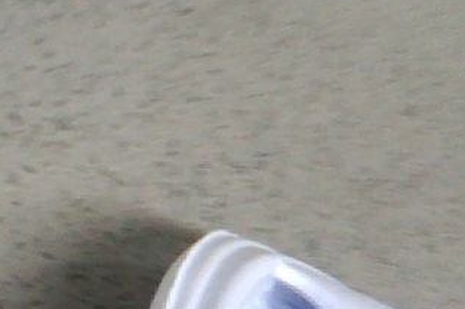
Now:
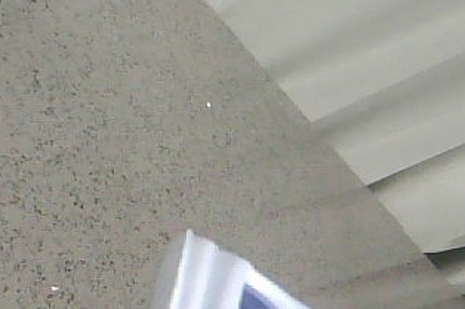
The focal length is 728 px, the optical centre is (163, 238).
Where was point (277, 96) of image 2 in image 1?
out of view
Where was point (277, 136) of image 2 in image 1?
out of view
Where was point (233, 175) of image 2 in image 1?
out of view
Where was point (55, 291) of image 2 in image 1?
out of view
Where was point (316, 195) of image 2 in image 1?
out of view
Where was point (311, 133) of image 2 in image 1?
out of view
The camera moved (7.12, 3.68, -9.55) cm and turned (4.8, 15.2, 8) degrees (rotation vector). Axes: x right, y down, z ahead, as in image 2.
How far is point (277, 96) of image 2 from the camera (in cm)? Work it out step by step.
Match in image 1: out of view, so can't triangulate
Depth ≈ 66.0 cm
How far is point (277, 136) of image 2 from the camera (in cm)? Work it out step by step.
Match in image 1: out of view, so can't triangulate
Depth ≈ 63.3 cm
